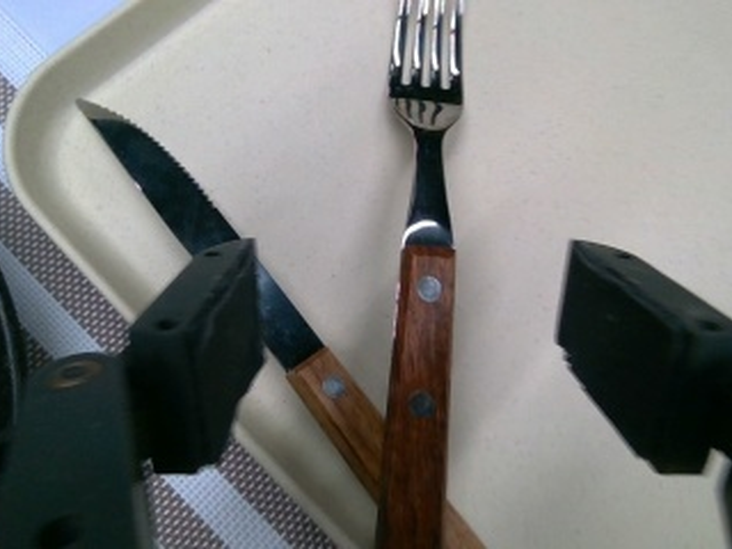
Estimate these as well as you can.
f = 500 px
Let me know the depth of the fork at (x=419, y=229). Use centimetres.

About 13 centimetres.

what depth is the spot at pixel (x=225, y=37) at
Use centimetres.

Maybe 16 centimetres.

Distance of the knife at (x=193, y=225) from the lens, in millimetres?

143 millimetres.

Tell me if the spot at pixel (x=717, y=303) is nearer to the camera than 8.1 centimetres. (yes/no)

No

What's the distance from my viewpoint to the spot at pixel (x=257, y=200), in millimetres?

It's roughly 150 millimetres from the lens.

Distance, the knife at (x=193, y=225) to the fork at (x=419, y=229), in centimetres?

It comes to 6 centimetres.

